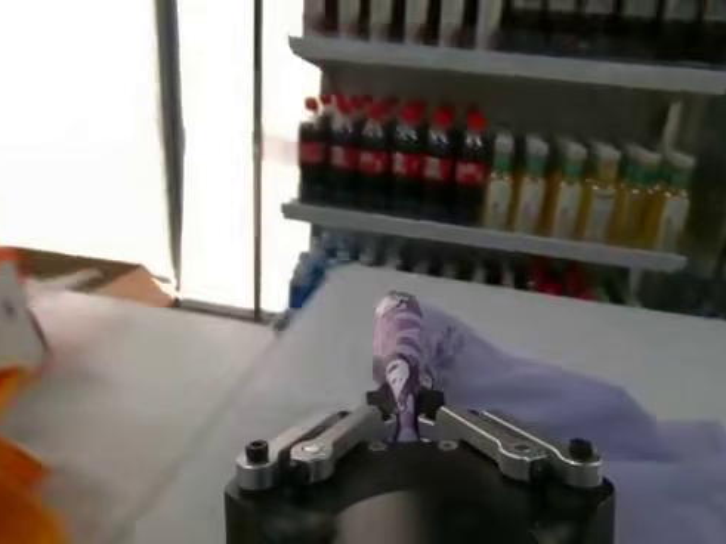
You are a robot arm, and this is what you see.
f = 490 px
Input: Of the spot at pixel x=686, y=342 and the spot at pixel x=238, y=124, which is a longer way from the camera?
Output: the spot at pixel x=238, y=124
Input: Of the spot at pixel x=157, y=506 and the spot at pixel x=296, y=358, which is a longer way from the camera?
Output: the spot at pixel x=296, y=358
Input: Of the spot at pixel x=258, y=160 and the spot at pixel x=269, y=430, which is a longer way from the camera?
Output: the spot at pixel x=258, y=160
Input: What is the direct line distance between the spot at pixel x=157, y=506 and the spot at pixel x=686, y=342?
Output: 491 millimetres
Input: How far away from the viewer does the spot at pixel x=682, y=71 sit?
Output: 924 millimetres
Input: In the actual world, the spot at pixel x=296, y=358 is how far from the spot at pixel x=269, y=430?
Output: 88 millimetres
